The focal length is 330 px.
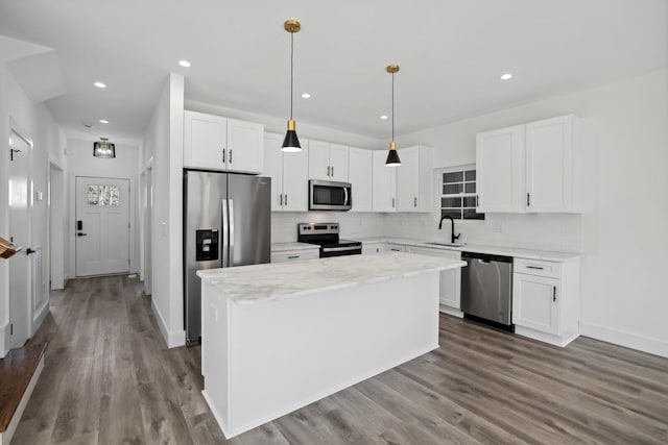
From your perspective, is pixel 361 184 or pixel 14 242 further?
pixel 361 184

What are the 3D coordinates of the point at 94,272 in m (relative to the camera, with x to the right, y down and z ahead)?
(-4.67, 0.98, 6.45)

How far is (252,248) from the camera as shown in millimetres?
3607

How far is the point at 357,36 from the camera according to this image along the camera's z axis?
2518 millimetres

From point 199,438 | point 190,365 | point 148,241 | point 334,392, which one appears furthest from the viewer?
point 148,241

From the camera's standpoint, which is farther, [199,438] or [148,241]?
[148,241]

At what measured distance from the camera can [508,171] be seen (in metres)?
3.92

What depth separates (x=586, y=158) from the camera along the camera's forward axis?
11.8 ft

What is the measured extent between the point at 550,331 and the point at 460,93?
8.85 feet

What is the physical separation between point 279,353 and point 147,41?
258 cm

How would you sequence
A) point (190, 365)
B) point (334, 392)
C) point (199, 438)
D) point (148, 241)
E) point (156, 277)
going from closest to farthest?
point (199, 438)
point (334, 392)
point (190, 365)
point (156, 277)
point (148, 241)

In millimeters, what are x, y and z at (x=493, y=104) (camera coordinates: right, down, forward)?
(1948, -1443, 4047)

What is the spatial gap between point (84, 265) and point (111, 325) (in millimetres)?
3363

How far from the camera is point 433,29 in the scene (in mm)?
2416

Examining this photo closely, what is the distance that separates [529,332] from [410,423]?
221 centimetres

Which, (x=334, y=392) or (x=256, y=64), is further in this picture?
(x=256, y=64)

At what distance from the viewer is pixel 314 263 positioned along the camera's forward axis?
2775 mm

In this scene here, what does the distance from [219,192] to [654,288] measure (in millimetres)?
4357

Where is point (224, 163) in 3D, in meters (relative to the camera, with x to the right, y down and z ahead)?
(-1.20, -0.66, 3.64)

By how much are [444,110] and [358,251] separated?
2231 millimetres

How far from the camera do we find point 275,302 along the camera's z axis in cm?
214

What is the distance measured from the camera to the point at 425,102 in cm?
401

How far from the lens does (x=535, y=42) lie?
2572 mm
